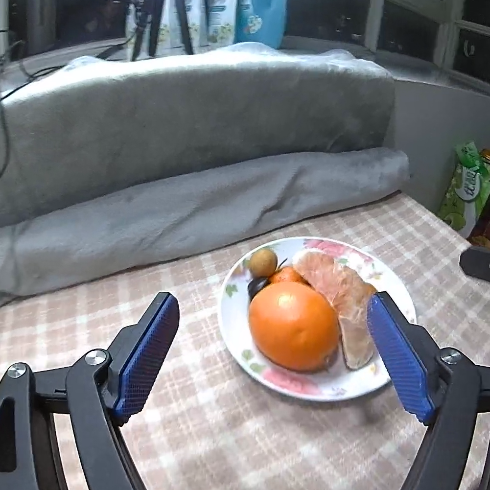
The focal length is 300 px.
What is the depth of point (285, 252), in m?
0.309
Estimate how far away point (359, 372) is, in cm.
21.0
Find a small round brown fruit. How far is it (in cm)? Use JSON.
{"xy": [264, 262], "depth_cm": 27.3}
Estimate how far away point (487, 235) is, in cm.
67.7
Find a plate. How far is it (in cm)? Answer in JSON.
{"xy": [334, 384], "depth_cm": 20.0}
